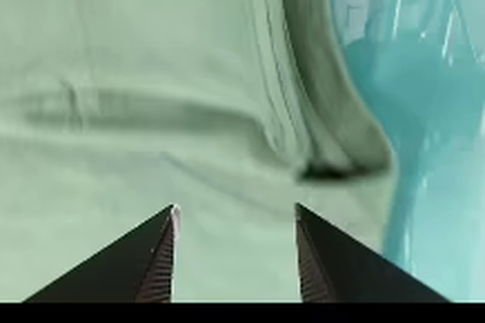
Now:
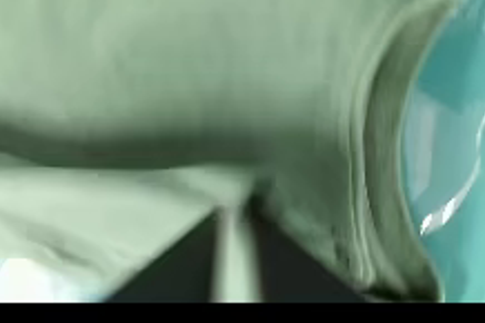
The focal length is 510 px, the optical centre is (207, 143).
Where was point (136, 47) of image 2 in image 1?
out of view
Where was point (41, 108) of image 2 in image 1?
out of view
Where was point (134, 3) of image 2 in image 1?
out of view
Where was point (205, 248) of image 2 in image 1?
on the gripper
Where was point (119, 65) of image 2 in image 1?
out of view
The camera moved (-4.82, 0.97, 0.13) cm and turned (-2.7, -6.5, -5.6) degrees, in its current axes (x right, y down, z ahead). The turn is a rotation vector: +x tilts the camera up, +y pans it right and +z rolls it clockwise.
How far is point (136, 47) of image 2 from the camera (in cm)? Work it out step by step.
In image 1: out of view, so can't triangulate
Depth ≈ 24.6 cm
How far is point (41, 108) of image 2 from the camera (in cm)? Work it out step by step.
In image 1: out of view, so can't triangulate
Depth ≈ 26.6 cm
